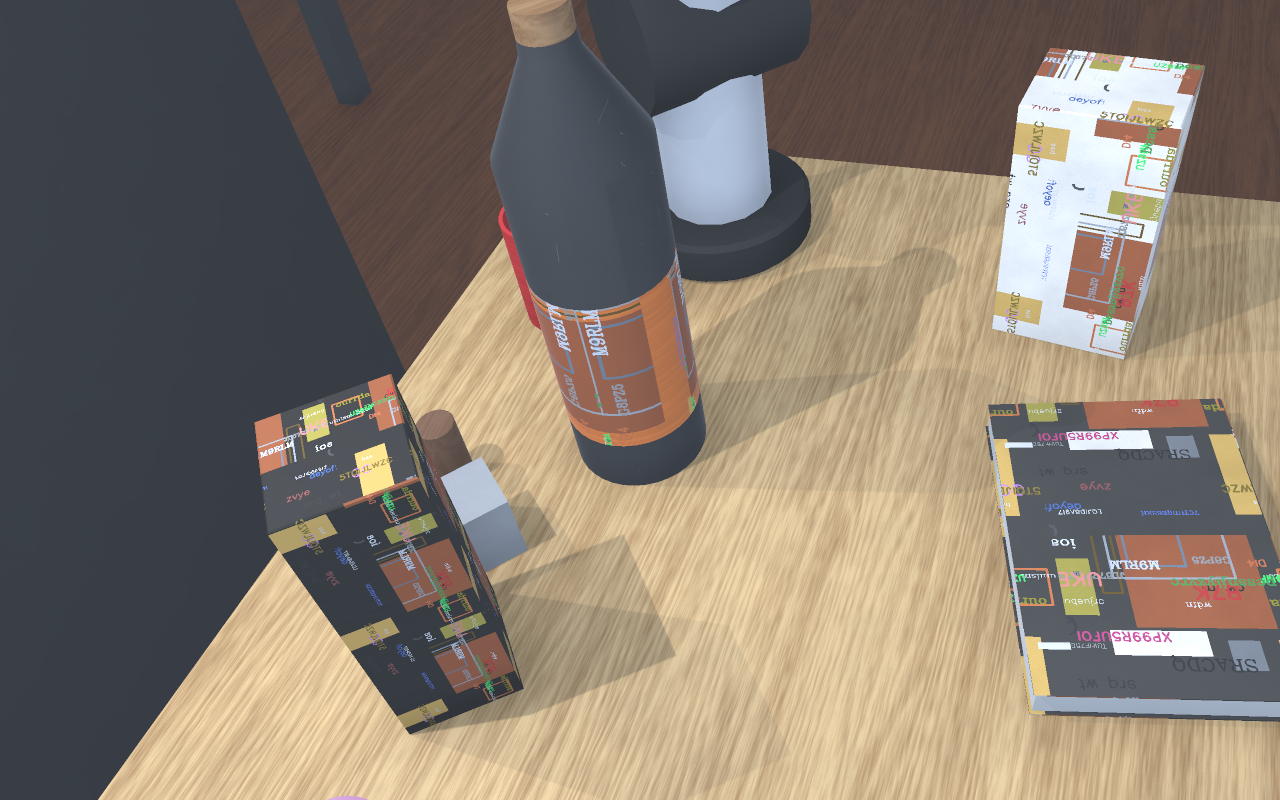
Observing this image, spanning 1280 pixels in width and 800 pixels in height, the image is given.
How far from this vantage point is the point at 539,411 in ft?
2.427

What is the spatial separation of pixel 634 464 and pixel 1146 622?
303mm

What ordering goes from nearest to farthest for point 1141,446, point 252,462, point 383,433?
1. point 383,433
2. point 1141,446
3. point 252,462

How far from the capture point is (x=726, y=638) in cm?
59.3

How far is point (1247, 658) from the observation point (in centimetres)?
51.6

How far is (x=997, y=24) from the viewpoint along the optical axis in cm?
214.1

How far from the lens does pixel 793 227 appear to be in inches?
31.19

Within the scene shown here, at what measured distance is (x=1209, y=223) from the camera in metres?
0.762

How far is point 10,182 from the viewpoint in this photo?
0.851m

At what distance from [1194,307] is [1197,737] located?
317 millimetres

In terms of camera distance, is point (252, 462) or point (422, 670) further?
point (252, 462)

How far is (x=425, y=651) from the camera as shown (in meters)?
0.537

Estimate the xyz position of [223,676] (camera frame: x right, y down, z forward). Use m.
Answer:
(-0.252, 0.167, 0.630)

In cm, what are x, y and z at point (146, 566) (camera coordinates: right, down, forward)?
(-50.0, 16.9, 105.5)

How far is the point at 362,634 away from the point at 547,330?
0.651ft

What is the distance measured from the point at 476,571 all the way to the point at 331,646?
0.131m

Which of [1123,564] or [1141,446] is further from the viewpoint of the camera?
[1141,446]
